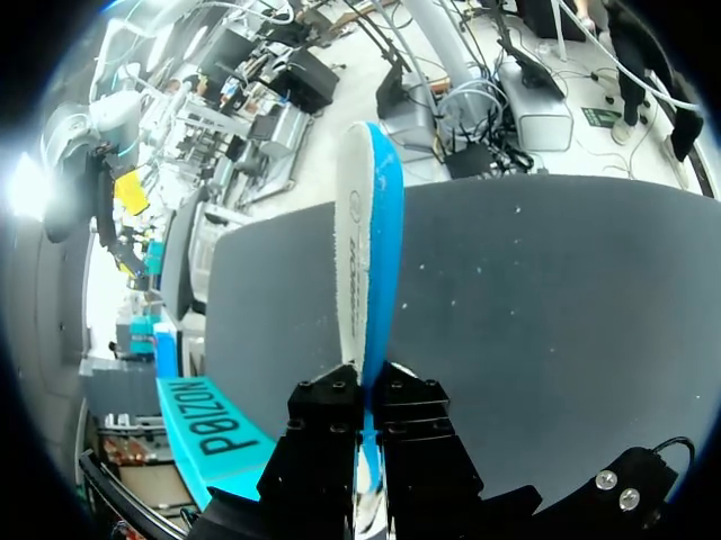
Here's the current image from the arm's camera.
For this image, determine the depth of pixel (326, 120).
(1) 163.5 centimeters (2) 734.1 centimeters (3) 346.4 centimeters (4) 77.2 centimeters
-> (1)
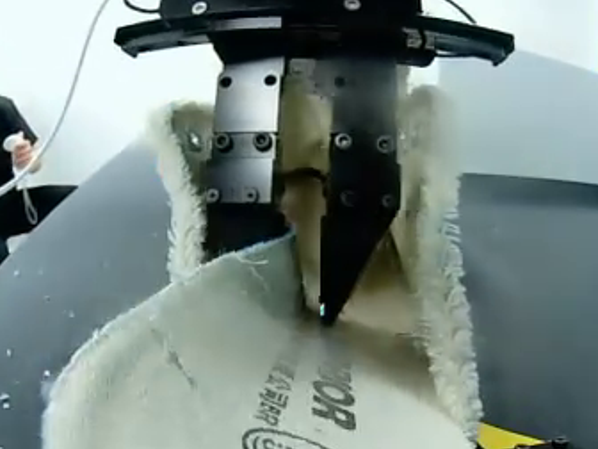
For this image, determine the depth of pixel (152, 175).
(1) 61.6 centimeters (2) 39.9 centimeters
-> (2)
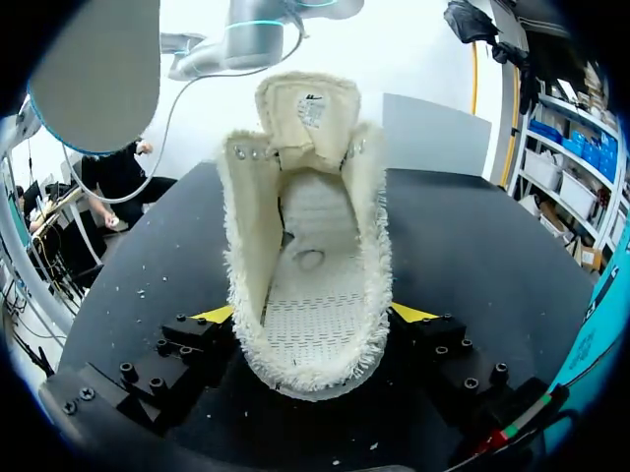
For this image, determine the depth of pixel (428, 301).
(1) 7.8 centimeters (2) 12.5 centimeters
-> (2)
